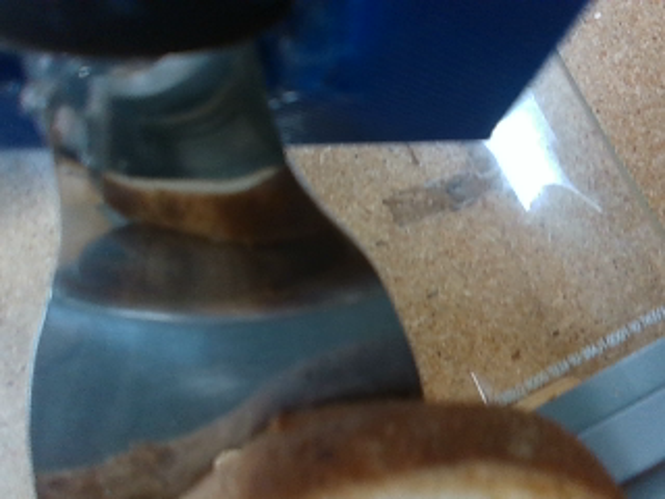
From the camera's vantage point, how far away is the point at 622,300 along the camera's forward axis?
21.7 centimetres

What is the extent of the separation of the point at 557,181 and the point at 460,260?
0.04 metres

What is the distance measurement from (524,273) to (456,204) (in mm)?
33

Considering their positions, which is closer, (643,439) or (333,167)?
(643,439)

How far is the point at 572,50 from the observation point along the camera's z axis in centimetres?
21.9

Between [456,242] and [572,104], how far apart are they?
0.06m

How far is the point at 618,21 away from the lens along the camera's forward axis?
0.718 feet

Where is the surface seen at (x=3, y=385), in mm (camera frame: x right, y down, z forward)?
(-116, 48, 219)

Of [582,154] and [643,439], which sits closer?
[643,439]

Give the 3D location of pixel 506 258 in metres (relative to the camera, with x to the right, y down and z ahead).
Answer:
(0.056, 0.004, 0.217)

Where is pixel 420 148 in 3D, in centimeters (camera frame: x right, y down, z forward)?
(2.7, -3.4, 21.8)

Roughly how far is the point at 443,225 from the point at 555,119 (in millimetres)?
52

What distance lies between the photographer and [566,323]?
0.712ft

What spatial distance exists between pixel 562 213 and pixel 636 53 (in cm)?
6.0

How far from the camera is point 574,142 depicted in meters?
0.22

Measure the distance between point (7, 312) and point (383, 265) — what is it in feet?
0.43

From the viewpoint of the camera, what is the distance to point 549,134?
218 mm

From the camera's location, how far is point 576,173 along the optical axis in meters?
0.22

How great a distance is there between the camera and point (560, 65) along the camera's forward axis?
0.22m

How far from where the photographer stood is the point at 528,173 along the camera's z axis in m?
0.22
